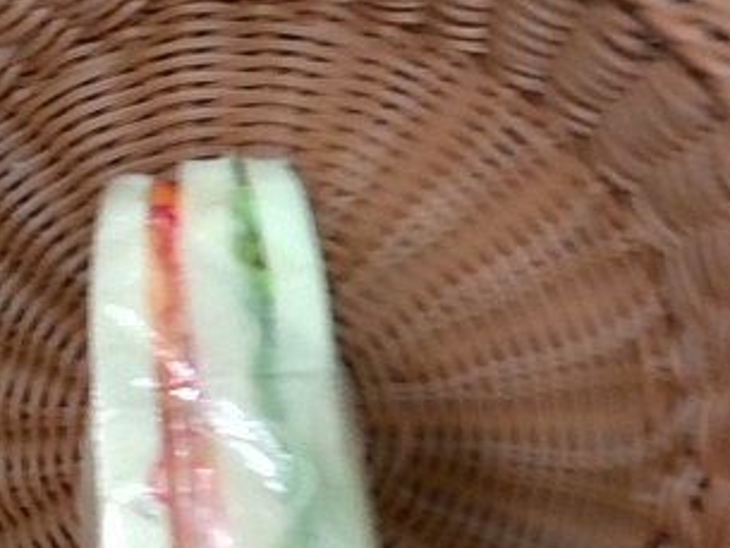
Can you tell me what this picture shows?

A sandwich on white bread with red and green fillings, in clear plastic wrap, lies in a brown woven wicker basket.

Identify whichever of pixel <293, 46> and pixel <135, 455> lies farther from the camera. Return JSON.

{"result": "pixel <293, 46>"}

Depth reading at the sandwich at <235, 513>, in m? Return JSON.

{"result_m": 0.170}

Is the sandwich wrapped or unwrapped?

It is wrapped in clear plastic.

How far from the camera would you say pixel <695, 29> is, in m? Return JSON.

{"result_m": 0.191}

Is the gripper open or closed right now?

I can't tell, because no gripper is visible in the photo.

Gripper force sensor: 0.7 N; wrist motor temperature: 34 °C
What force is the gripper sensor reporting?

0.7 N

